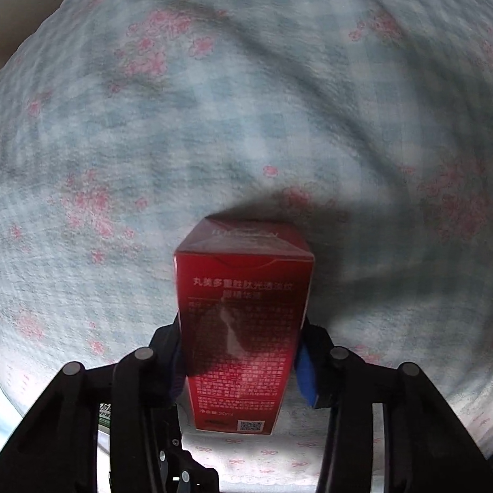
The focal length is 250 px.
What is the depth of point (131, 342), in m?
0.14
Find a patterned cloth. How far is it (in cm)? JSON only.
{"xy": [319, 136], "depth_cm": 8.9}
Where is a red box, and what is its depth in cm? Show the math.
Location: (242, 323)
Endpoints: (177, 323), (300, 331)
Size in pixels = √((300 - 177)² + (331 - 323)²) = 123 px
Real size ≈ 4.2 cm
Depth = focal length × real size / size in pixels = 250 × 4.2 / 123 = 8.5 cm
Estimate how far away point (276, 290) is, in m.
0.07
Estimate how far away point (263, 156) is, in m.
0.10
